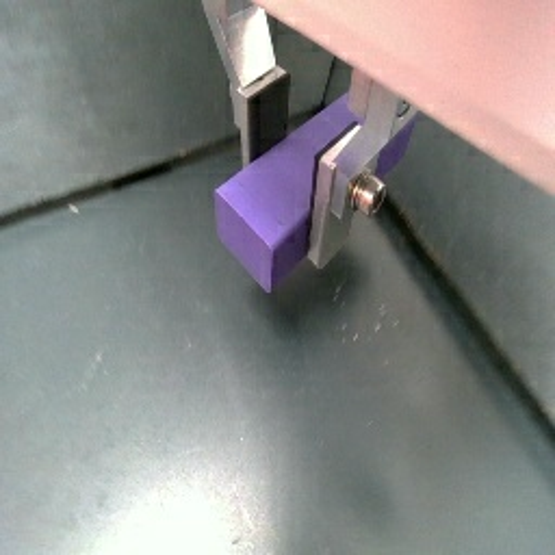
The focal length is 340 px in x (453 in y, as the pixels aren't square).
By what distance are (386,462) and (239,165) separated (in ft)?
0.529

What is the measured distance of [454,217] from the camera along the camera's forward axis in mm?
177

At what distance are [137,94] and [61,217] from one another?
0.074m

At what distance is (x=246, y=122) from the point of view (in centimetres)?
13.0

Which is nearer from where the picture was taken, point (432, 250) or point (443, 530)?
point (443, 530)

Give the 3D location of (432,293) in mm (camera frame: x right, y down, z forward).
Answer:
(88, 6, 184)

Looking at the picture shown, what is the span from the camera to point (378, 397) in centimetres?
15.7

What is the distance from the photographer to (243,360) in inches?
6.48

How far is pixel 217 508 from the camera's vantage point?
0.442 feet

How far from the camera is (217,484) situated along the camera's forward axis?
0.139 metres

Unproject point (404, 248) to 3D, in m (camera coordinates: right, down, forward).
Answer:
(0.078, -0.014, 0.198)

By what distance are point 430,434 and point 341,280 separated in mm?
71

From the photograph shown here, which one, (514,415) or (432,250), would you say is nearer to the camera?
(514,415)

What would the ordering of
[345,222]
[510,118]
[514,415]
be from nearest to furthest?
[510,118], [345,222], [514,415]

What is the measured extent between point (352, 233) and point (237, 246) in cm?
9.3

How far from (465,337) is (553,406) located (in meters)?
0.040

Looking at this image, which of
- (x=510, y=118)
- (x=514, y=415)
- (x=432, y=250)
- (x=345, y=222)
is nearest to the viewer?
(x=510, y=118)

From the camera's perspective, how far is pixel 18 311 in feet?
0.577

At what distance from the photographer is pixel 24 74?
7.54 inches

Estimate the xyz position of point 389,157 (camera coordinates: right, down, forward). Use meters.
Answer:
(0.056, -0.043, 0.159)

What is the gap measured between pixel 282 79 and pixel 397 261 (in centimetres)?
10.5

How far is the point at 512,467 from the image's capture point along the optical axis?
143mm

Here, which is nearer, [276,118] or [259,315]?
[276,118]
